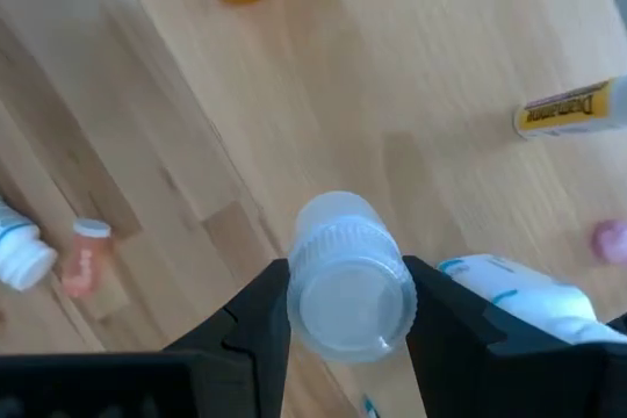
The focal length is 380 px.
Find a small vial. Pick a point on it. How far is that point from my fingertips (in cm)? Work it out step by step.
Where the fingertips would meet: at (347, 274), depth ≈ 10.9 cm
Small vial: at (92, 231), depth ≈ 30.0 cm
Forward = object depth − fingertip depth = 30.0 − 10.9 = 19.1 cm
Right of the fingertips ≈ -18.6 cm
Down from the fingertips ≈ -0.1 cm
Total distance = √(forward² + right² + down²) = √(19.1² + (-18.6)² + (-0.1)²) = 26.7 cm
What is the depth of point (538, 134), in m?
0.170
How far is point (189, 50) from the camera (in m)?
0.170
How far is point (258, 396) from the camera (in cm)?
6.4
